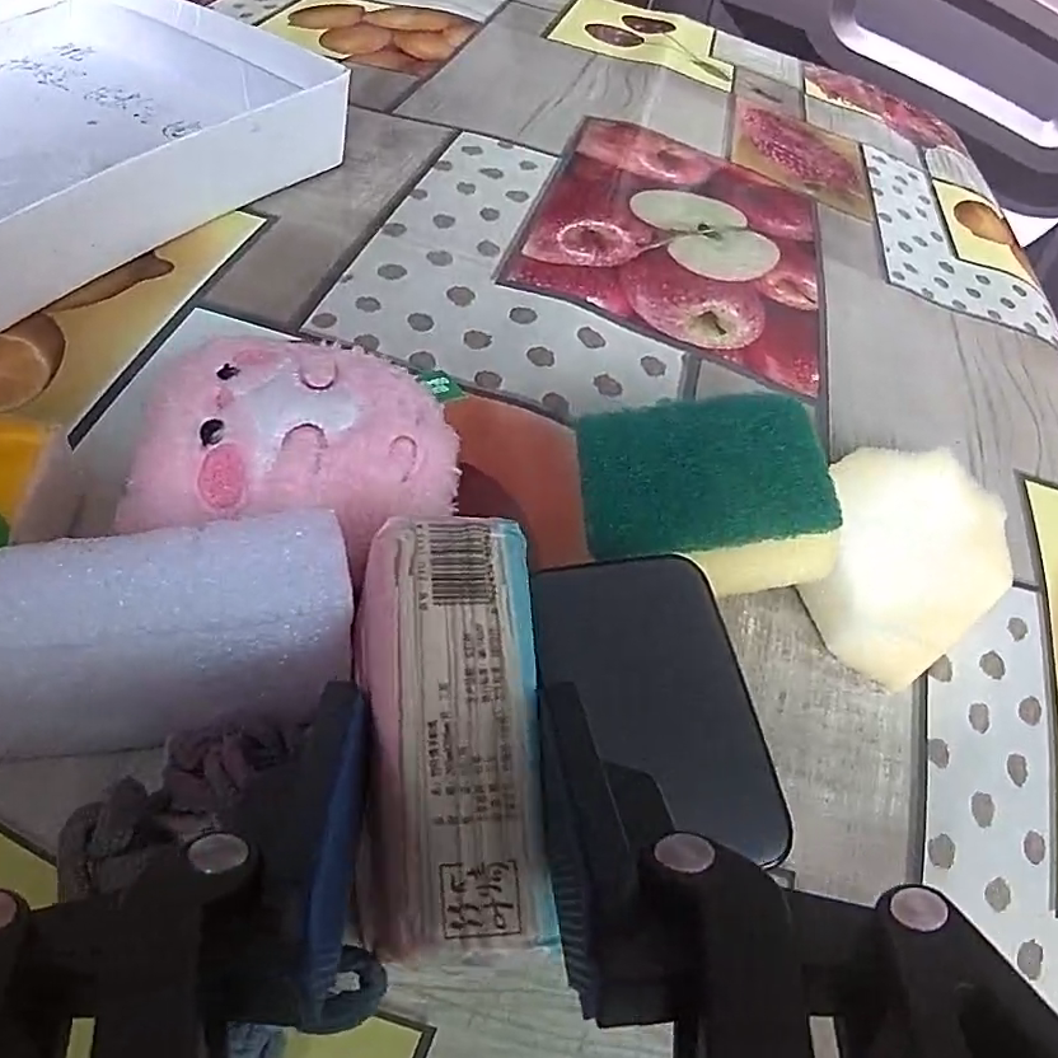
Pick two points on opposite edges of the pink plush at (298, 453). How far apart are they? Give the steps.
Real span ≈ 6.9 cm
Opposite edges: (141, 421), (458, 487)
Span in the image = √((458 − 141)² + (487 − 421)²) = 324 px
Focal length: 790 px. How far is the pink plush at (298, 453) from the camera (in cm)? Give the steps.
Distance = focal length × real span / span in the image = 790 × 6.9 / 324 = 16.8 cm
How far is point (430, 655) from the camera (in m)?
0.117
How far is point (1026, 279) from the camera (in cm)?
32.7
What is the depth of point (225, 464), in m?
0.152
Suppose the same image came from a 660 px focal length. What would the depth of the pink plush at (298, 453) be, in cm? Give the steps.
Distance = focal length × real span / span in the image = 660 × 6.9 / 324 = 14.1 cm
